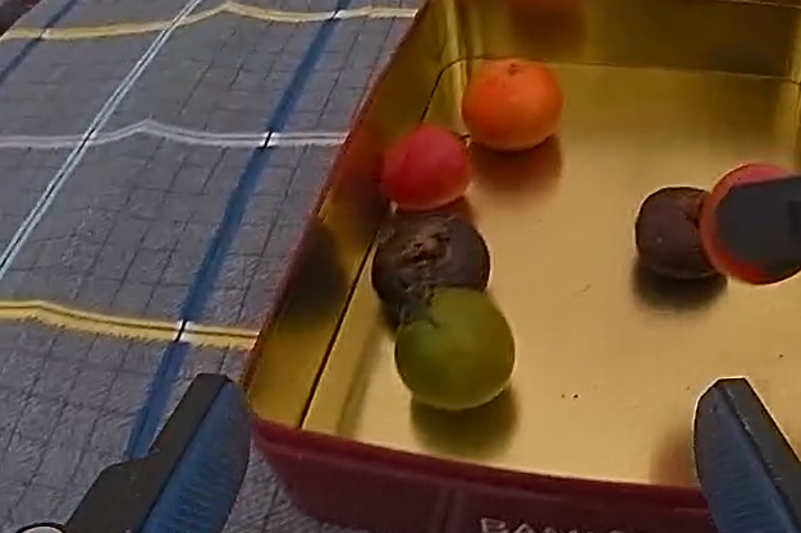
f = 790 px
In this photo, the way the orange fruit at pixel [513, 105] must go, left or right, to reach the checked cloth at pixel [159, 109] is left.
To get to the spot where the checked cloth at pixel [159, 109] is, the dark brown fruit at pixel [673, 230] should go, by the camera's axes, 22.5 cm to the left, 5.3 cm up and 11.5 cm forward.
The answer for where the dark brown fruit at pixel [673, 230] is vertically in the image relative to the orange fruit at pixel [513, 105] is down.
